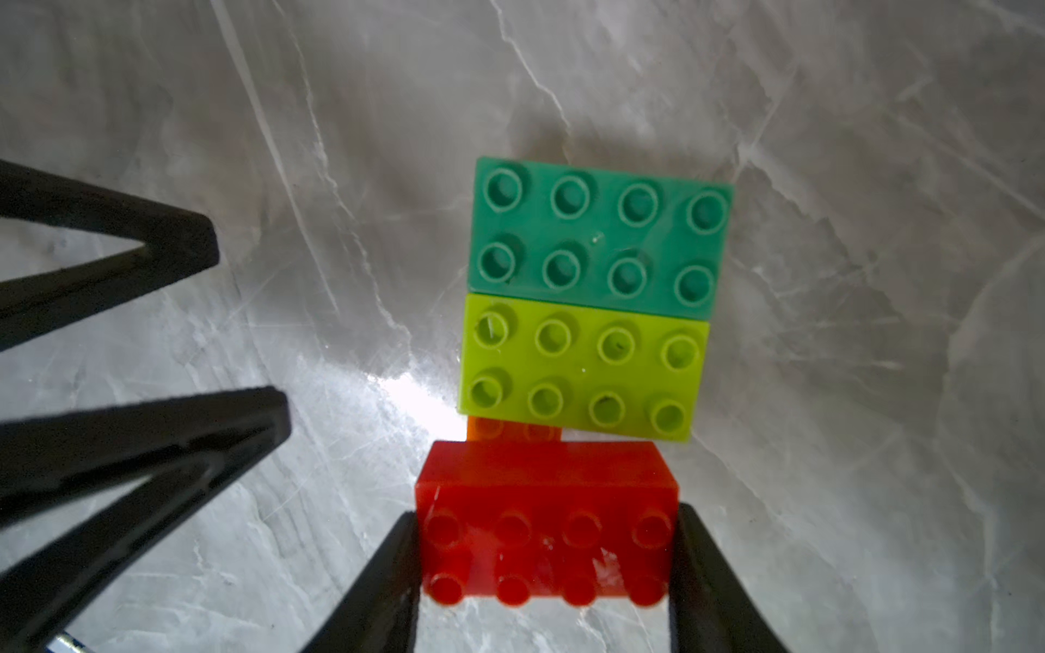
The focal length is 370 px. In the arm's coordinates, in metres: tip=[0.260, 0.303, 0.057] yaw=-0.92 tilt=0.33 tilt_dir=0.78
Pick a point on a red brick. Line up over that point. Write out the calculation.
Red brick: pixel (543, 481)
Spot straight below the gripper: (521, 534)
Error right in the image ≈ 0.006 m
Error up in the image ≈ 0.017 m
Image right, in the arm's axes = (cos(yaw), sin(yaw)) = (cos(-0.92), sin(-0.92)) = (0.606, -0.796)
Image up, in the arm's axes = (-sin(yaw), cos(yaw)) = (0.796, 0.606)
Move = error right × image right + error up × image up = 0.006 × (0.606, -0.796) + 0.017 × (0.796, 0.606) = (0.017, 0.006) m
Target = tip + move = (0.260, 0.303) + (0.017, 0.006) = (0.277, 0.309) m
Distance to move = √(0.017² + 0.006²) = 0.018 m
Lined up already (within 0.02 m)? 0.018 < 0.02, so yes
